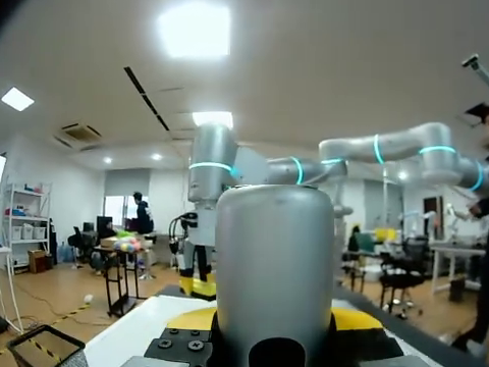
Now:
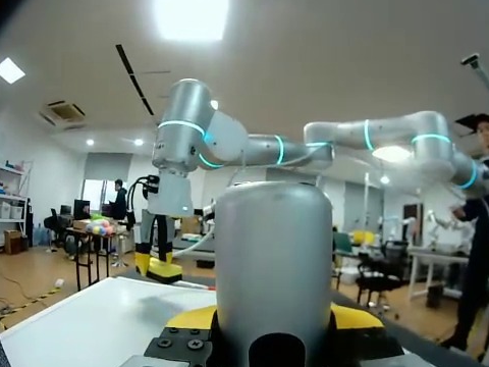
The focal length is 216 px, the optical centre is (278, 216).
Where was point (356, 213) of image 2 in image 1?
[376, 210]
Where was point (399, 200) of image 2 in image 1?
[419, 194]
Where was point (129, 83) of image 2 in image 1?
[142, 102]
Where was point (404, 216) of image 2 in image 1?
[425, 210]
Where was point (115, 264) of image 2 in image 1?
[142, 277]
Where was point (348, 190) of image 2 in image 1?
[367, 187]
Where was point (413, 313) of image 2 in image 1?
[436, 308]
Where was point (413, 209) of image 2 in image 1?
[432, 202]
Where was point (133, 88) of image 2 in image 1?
[146, 106]
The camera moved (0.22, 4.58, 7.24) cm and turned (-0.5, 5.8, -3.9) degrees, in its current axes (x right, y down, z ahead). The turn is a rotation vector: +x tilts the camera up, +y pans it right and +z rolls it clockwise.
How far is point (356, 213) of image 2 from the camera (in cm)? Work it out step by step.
In image 1: (376, 210)
Lens distortion: too large to triangulate
Depth by eye ≈ 503.3 cm
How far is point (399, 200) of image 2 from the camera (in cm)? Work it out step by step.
In image 1: (419, 194)
Lens distortion: too large to triangulate
Depth by eye ≈ 488.3 cm
